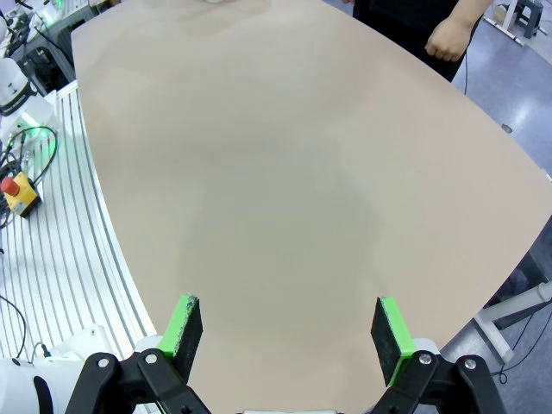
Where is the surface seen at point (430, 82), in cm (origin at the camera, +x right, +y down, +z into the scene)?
(27.2, -23.3, 47.2)

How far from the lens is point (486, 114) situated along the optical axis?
0.434 meters

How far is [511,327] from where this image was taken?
40.46 inches

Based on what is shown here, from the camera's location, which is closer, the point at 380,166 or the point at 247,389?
the point at 247,389

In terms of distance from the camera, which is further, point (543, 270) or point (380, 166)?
point (543, 270)

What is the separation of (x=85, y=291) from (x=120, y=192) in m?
0.239

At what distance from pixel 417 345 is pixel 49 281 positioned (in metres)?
0.678

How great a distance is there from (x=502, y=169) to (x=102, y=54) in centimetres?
87.1

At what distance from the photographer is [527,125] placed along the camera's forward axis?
1.520 metres

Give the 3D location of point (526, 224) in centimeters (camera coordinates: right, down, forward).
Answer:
(35.4, 1.5, 34.2)

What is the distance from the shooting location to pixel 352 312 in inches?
12.61

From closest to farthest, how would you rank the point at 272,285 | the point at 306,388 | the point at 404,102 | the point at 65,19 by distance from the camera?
the point at 306,388
the point at 272,285
the point at 404,102
the point at 65,19

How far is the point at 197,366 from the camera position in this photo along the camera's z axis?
1.003ft

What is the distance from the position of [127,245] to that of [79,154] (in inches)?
17.73

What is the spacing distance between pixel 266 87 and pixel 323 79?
9.5 cm

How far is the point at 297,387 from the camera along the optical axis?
289mm

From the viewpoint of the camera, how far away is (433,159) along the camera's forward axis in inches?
15.75

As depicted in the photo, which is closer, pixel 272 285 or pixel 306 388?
pixel 306 388

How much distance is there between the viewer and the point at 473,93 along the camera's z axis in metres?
1.667

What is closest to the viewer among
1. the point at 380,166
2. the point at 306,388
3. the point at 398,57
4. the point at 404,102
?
the point at 306,388

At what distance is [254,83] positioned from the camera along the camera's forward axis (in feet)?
1.620

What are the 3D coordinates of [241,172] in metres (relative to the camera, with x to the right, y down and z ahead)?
(-0.047, -0.056, 0.413)

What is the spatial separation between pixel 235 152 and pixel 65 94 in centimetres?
79.4
